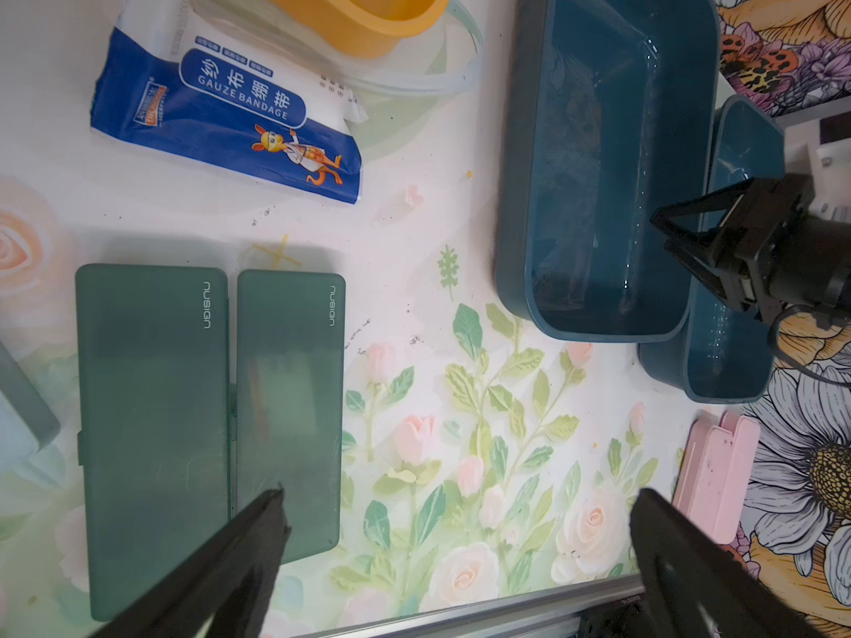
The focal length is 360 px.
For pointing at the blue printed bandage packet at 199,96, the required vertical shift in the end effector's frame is up.
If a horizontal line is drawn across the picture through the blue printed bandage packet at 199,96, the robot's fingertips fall below it.
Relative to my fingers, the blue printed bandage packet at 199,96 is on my left.
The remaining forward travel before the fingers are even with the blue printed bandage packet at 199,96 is 6.7 in.
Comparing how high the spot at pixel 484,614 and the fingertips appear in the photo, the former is lower.
